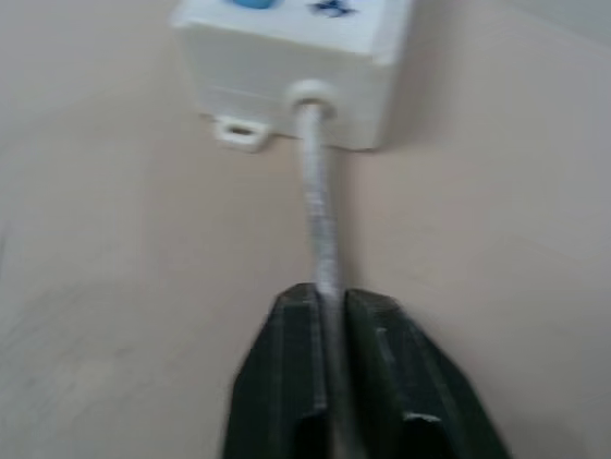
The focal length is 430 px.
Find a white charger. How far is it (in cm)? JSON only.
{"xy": [263, 57], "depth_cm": 11.2}
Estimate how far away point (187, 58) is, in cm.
11.7
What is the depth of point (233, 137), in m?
0.13
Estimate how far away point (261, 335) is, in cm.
7.3
